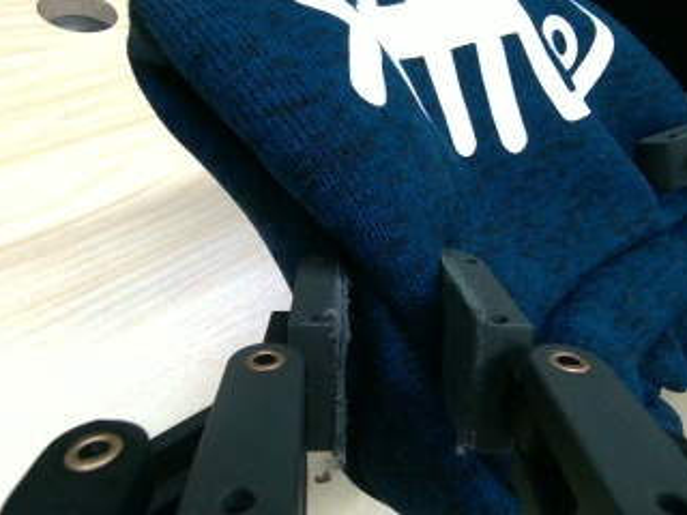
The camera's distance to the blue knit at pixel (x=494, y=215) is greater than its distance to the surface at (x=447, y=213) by 0.033 m.
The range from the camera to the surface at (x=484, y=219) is 0.140 m.
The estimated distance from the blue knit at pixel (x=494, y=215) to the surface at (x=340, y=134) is 0.073 m.
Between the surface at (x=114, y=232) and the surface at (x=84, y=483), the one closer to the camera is the surface at (x=84, y=483).
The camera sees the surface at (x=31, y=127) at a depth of 0.259 m.
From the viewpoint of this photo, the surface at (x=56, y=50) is 0.300 m away.
